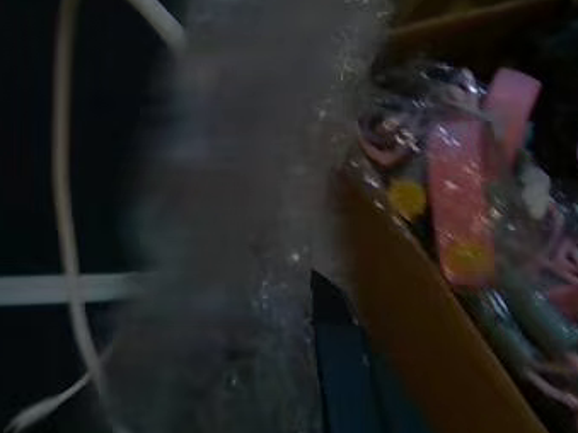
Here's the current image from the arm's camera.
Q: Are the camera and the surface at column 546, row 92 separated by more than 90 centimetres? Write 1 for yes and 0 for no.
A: 0
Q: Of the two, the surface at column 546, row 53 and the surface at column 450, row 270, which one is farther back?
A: the surface at column 546, row 53
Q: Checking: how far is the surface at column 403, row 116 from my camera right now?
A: 56.2 centimetres
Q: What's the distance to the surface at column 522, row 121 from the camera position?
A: 56.7 centimetres
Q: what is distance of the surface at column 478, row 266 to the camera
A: 52.4 centimetres
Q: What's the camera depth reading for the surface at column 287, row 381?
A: 8.2 centimetres
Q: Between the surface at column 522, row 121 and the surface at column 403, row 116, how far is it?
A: 9.4 centimetres
